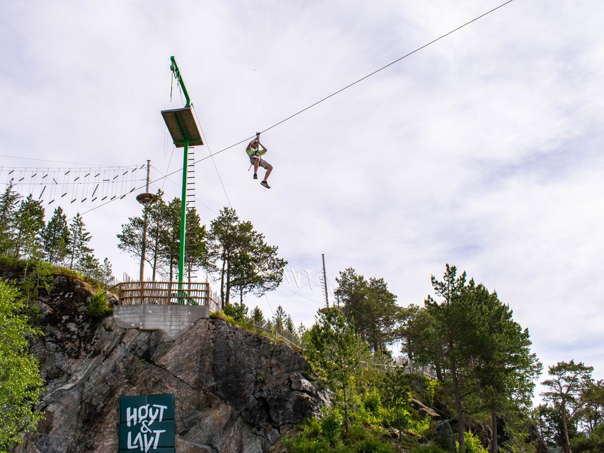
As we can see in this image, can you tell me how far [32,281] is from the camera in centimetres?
2397

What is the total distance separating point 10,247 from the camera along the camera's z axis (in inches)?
1322

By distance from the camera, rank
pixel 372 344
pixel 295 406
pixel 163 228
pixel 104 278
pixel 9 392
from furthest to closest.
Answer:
pixel 372 344, pixel 163 228, pixel 104 278, pixel 295 406, pixel 9 392

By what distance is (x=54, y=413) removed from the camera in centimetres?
1906

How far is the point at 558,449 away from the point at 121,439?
154ft

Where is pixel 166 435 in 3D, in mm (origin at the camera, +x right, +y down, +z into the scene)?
(-6145, 9454, 18564)

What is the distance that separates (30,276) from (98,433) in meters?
10.9

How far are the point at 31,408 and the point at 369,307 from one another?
96.5ft

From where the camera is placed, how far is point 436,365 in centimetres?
2511

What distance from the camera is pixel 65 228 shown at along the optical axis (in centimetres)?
4198

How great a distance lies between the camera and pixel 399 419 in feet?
72.2

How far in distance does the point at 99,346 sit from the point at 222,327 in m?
6.71

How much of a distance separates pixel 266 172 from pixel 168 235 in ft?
76.3

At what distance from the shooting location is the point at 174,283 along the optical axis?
2190 centimetres

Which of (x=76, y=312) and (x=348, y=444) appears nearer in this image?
(x=348, y=444)

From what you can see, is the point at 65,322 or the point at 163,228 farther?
the point at 163,228

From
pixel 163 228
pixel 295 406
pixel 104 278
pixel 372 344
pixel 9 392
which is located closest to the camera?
pixel 9 392

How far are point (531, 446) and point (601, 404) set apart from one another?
17.8m

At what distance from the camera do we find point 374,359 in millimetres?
24597

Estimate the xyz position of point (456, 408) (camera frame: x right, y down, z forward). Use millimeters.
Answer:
(9522, 11204, 25613)

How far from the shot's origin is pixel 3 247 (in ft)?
110

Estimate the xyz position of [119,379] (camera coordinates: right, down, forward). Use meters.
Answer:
(-8.97, 7.53, 20.13)

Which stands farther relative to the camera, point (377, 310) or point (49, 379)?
point (377, 310)
